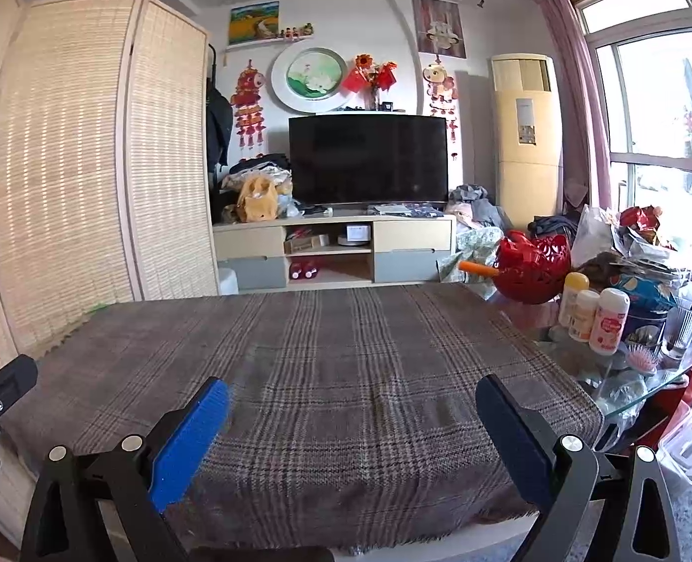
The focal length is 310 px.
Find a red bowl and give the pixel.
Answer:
[534,265]

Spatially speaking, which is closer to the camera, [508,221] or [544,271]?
[544,271]

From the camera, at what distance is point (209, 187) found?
1.88 metres

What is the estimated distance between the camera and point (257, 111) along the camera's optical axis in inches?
75.90

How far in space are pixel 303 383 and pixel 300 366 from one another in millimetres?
42

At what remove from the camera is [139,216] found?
79.9cm

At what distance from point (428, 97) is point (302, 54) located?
992 millimetres

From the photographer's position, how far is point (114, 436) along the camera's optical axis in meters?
0.25

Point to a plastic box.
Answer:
[688, 445]

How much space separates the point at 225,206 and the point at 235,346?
1551 mm

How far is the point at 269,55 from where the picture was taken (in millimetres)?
1786

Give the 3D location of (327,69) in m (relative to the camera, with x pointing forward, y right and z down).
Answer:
(1.849, -0.141, -1.545)

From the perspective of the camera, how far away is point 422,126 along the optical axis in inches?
74.71

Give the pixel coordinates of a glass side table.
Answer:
(651,381)

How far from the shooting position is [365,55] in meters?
1.74

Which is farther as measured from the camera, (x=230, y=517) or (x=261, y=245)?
(x=261, y=245)

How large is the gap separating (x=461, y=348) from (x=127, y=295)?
933mm

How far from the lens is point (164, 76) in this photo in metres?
0.78

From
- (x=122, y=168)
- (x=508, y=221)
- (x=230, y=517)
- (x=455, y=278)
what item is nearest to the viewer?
(x=230, y=517)

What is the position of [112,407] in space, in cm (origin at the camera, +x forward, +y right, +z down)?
(30.1, -31.9, 16.8)
